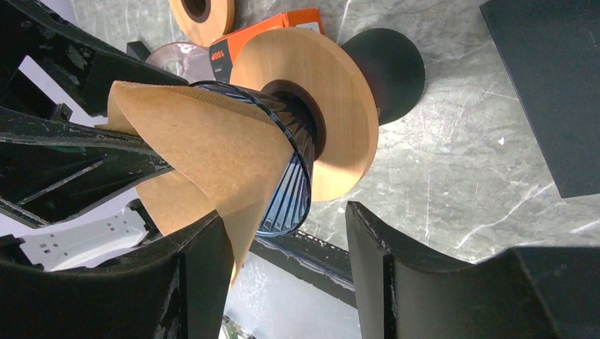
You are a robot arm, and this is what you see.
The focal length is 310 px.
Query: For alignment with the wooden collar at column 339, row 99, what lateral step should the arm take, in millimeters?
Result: Something like 25 mm right.
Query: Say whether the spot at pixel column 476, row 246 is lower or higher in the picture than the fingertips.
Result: The spot at pixel column 476, row 246 is lower in the picture.
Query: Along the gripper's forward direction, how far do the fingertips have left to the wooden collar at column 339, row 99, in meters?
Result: Roughly 0.062 m ahead of the tips.
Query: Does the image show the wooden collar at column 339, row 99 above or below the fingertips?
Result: In the image, the wooden collar at column 339, row 99 is above the fingertips.
